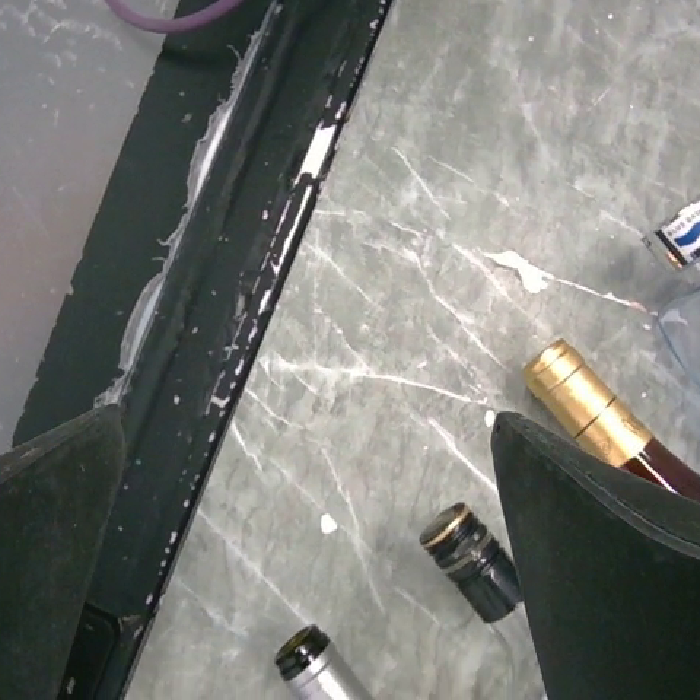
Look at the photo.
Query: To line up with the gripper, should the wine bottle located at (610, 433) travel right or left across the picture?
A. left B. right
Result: A. left
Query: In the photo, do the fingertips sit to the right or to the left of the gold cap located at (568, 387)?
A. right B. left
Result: B. left
